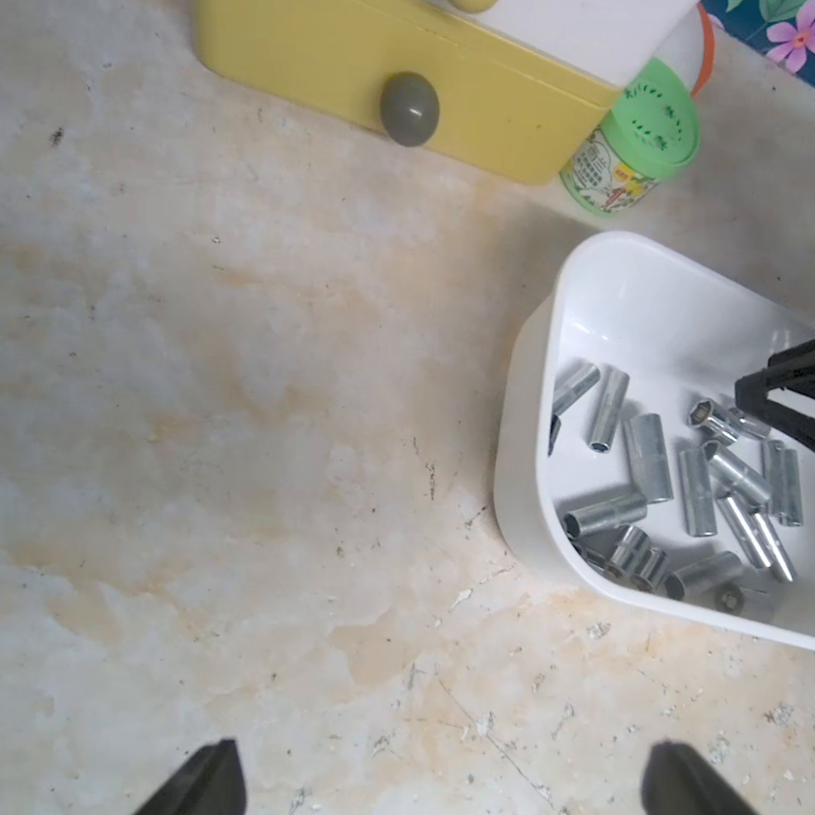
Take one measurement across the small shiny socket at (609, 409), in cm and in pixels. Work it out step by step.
Physical size ≈ 4.8 cm
Edges: (598, 452), (619, 371)
Size in pixels = √((619 - 598)² + (452 - 371)²) = 84 px
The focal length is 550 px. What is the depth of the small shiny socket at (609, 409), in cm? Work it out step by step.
Distance from the camera = focal length × physical size / size in pixels = 550 × 4.8 / 84 = 31.4 cm
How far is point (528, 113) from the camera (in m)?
0.278
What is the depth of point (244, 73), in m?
0.261
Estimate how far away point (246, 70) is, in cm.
26.0
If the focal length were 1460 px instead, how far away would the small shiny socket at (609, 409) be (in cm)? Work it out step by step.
Distance from the camera = focal length × physical size / size in pixels = 1460 × 4.8 / 84 = 83.4 cm
